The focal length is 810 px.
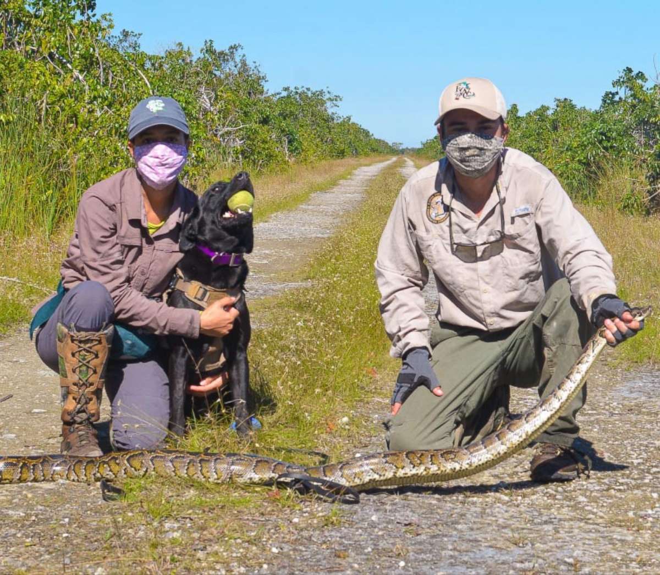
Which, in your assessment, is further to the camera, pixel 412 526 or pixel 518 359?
pixel 518 359

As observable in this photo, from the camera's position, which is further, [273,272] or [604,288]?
[273,272]

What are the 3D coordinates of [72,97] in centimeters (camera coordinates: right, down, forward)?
(-374, -277, 1177)

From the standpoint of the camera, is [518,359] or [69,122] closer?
[518,359]

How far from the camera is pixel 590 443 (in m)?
4.65

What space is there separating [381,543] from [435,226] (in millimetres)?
1821

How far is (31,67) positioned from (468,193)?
9058 mm

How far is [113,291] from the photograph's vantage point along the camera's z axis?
13.9 ft

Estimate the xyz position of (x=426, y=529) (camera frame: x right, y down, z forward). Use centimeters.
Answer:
(40, 100, 335)

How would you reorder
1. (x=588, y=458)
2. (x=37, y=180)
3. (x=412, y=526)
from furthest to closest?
1. (x=37, y=180)
2. (x=588, y=458)
3. (x=412, y=526)

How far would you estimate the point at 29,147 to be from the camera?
1021 centimetres

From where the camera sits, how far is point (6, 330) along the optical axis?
7.73m

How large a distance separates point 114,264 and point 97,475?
1097 millimetres

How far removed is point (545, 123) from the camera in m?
34.8

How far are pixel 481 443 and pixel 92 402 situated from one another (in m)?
2.01

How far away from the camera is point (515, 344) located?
430 centimetres

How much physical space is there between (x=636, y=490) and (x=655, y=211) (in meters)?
10.8

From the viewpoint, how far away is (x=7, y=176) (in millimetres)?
9703

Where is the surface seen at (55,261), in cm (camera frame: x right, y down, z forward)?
(-318, -30, 938)

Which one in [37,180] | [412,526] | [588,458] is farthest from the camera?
[37,180]

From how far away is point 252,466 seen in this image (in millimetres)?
3861

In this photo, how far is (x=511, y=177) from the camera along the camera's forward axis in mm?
4258

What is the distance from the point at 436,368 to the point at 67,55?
10094 millimetres
